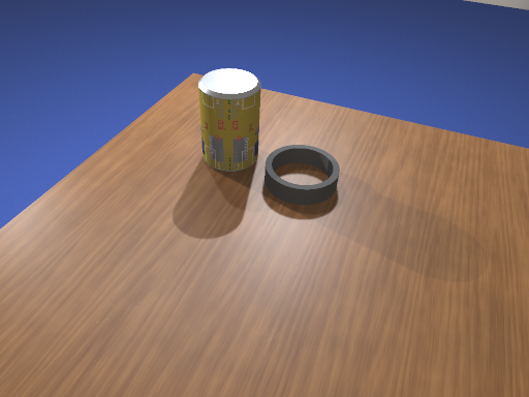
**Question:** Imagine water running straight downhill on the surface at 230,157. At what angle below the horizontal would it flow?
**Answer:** 90°.

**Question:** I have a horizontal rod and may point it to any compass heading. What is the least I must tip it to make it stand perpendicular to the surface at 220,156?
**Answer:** 0°.

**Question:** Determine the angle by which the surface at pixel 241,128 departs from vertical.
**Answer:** 0°.

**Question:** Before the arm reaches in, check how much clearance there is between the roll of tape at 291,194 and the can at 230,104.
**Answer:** 2.0 centimetres.

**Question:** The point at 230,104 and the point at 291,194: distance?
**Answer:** 12.5 centimetres.

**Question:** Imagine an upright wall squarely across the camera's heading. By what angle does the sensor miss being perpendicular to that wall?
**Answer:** 49°.

